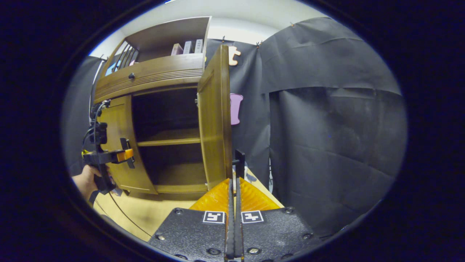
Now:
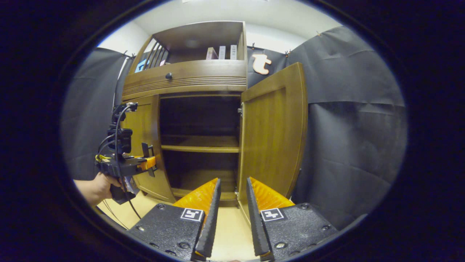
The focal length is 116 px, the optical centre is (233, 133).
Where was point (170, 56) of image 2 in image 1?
[140, 55]
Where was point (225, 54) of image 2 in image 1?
[190, 48]
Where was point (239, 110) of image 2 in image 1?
[196, 100]
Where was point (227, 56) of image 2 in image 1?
[192, 51]
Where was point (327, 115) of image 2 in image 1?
[297, 101]
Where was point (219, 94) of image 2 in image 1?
[176, 88]
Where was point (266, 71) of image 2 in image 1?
[235, 62]
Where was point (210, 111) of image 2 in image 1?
[176, 105]
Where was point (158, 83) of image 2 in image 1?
[124, 84]
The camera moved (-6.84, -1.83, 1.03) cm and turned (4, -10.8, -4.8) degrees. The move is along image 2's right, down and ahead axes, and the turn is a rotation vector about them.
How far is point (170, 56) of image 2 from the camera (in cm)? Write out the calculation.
Same point in image 1: (140, 55)
Lens distortion: too large to triangulate
Depth by eye ≈ 66.4 cm
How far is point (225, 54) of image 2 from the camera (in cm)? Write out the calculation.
Same point in image 1: (190, 48)
Lens distortion: too large to triangulate
Depth by eye ≈ 58.6 cm
